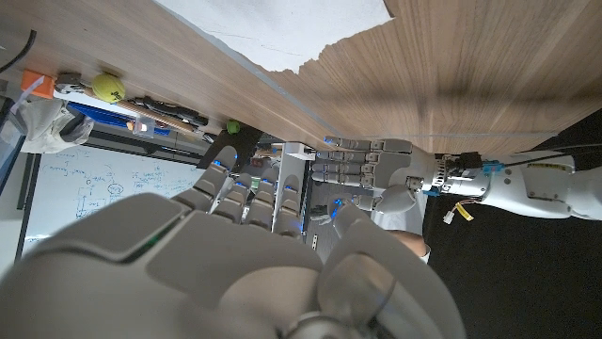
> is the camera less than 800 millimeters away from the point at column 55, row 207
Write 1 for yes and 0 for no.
0
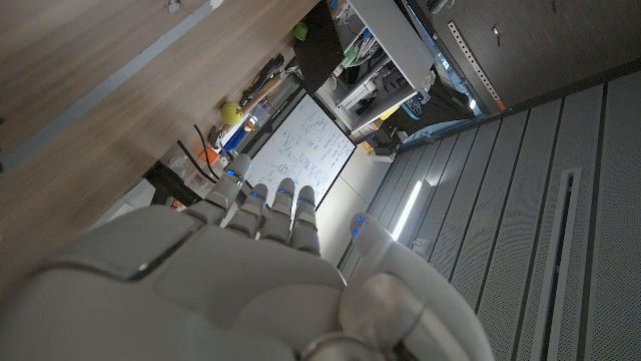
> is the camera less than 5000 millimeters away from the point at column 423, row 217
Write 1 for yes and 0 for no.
1
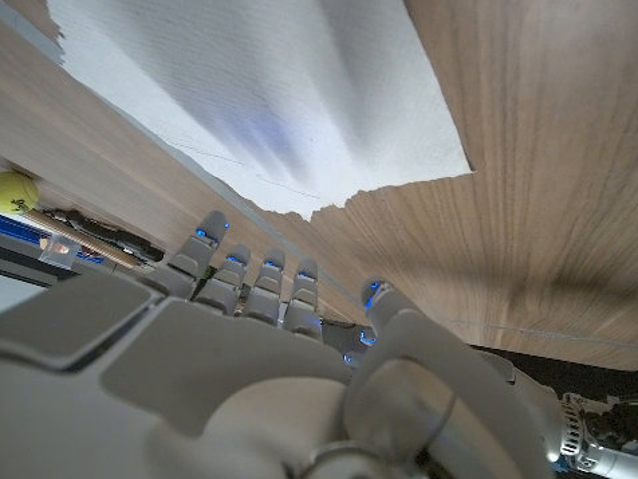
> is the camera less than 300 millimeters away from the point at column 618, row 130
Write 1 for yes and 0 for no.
1
